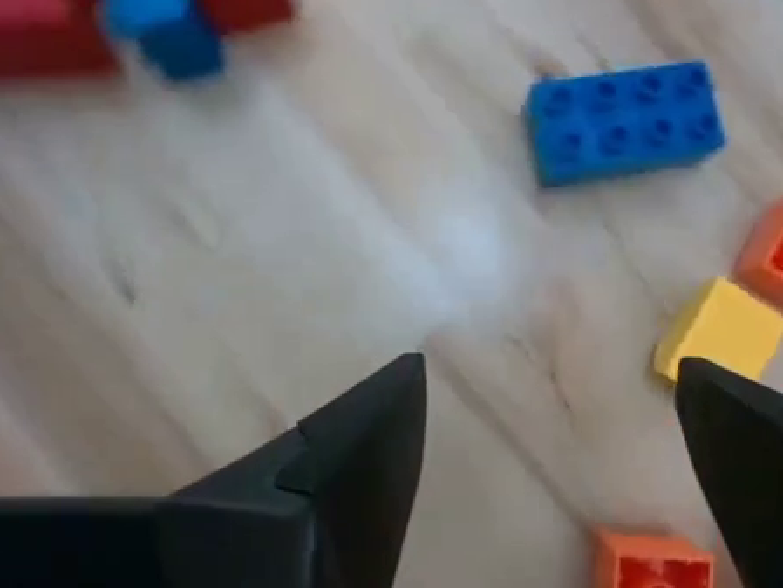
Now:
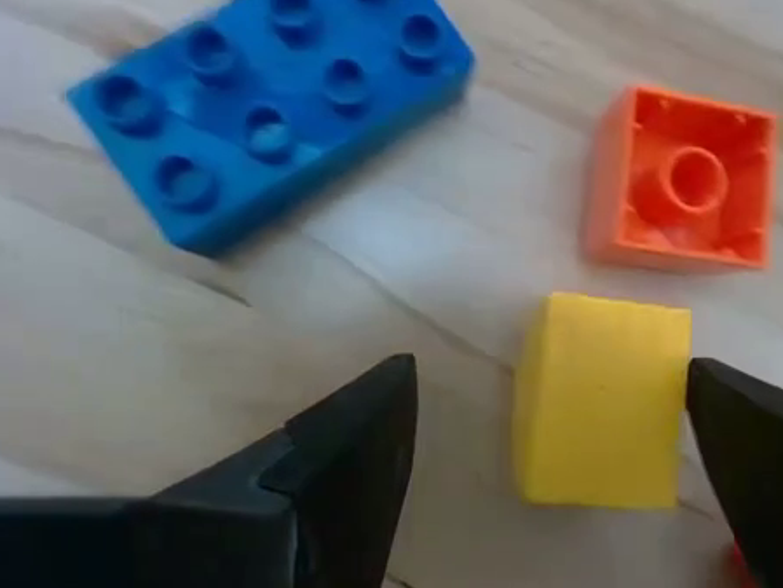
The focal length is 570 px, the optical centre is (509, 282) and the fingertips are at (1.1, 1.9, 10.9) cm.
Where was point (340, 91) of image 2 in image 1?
[657, 133]
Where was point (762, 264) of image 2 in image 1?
out of view
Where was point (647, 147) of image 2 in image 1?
out of view
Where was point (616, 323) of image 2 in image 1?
[747, 309]
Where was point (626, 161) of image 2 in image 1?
out of view
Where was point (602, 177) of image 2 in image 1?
[762, 233]
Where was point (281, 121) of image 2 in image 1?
[625, 136]
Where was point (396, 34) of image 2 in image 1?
[695, 119]
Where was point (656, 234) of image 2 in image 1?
out of view
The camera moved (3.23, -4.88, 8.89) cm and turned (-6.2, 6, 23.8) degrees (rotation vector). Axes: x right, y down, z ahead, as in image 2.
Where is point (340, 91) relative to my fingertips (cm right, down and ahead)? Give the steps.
Match in image 1: (657, 133)
Lens distortion: small
Without the rotation = (657, 133) rotated by (6.2, -6, -23.8) degrees = (514, 33)
Shift in x = 514 - 340 = 174 px
Pixels from centre = 514 - 509 = 5 px
Depth = (focal length * move right - pixels from centre * move ahead) / shift = (570 * 3.23 - 5 * 8.89) / 174 = (1841.1 - 44.45) / 174 = 1796.65 / 174 = 10.3 cm
Right of the camera = (x - centre x) * depth / focal length = (340 - 509) * 10.3 / 570 = -3.1 cm
Down from the camera = (y - centre y) * depth / focal length = (91 - 282) * 10.3 / 570 = -3.5 cm
From the fingertips = (right, down, depth) - fingertips = (-3.1, -3.5, 10.3) - (1.1, 1.9, 10.9) = (-4.2, -5.4, -0.6) cm
If I closed now, would that point be between the fingertips? no
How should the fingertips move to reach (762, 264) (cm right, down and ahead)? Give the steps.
Match in image 1: out of view, so can't triangulate
Depth by eye ≈ 11.1 cm
Right of the camera = (x - centre x) * depth / focal length = (762 - 509) * 11.1 / 570 = 4.9 cm
Down from the camera = (y - centre y) * depth / focal length = (264 - 282) * 11.1 / 570 = -0.4 cm
From the fingertips = (right, down, depth) - fingertips = (4.9, -0.4, 11.1) - (1.1, 1.9, 10.9) = (3.8, -2.3, 0.2) cm
If I closed now, would that point be between the fingertips? no
